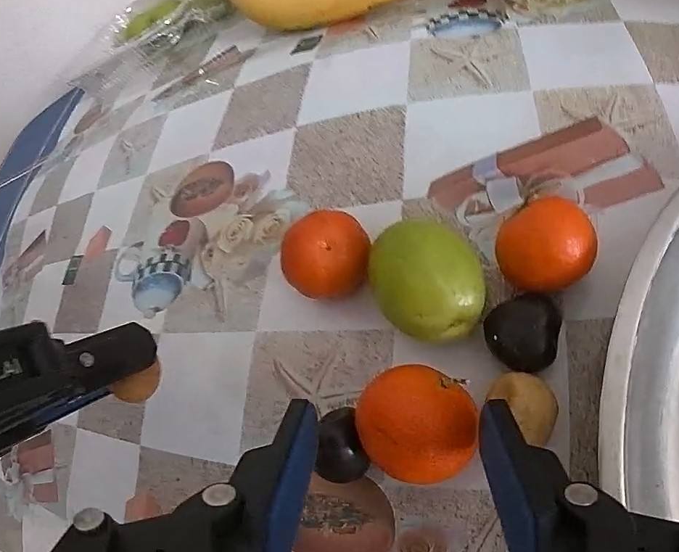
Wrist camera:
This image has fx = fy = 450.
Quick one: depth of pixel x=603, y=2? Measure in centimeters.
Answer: 20.6 cm or so.
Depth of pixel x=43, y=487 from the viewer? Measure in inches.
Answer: Depth: 8.8 in.
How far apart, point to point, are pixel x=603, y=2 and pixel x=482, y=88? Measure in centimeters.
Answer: It comes to 11.8 cm.
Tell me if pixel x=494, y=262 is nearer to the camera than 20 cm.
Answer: yes
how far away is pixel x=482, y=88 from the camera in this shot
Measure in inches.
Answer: It's roughly 8.2 in from the lens.
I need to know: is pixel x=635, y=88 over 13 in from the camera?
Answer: no
